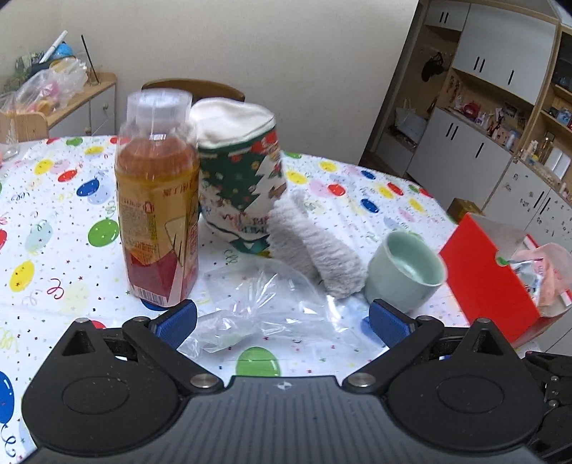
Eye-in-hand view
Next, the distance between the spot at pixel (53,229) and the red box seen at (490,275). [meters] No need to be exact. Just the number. 0.60
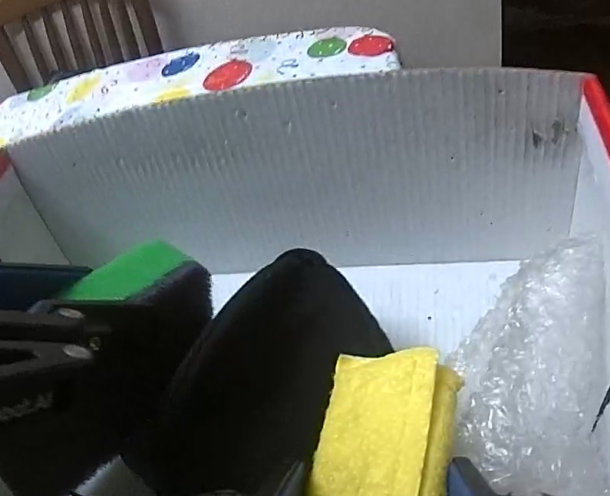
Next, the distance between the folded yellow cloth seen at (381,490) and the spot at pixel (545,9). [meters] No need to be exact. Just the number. 2.49
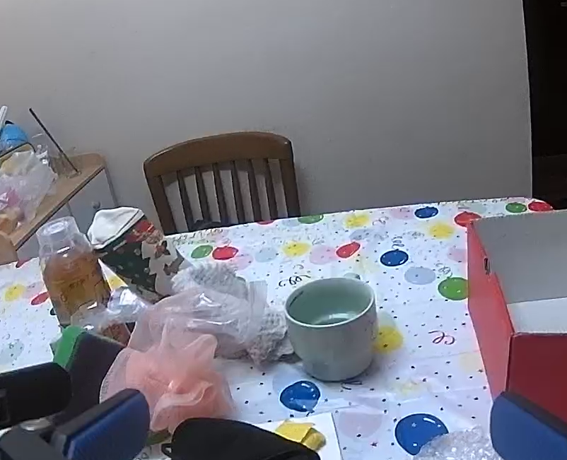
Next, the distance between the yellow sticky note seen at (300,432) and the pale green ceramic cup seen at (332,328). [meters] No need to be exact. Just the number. 0.10
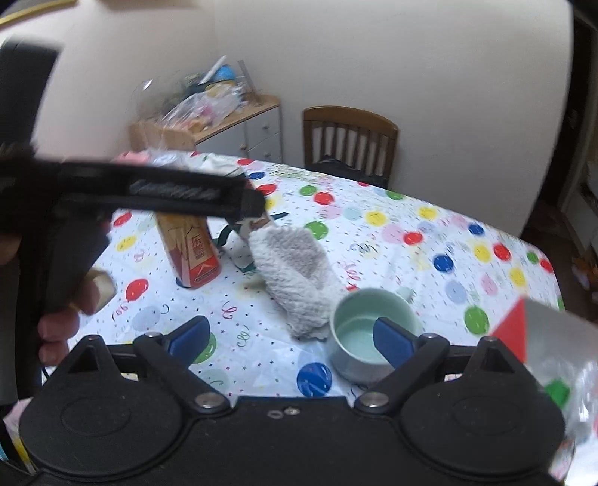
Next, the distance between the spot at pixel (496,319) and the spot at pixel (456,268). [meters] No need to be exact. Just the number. 0.11
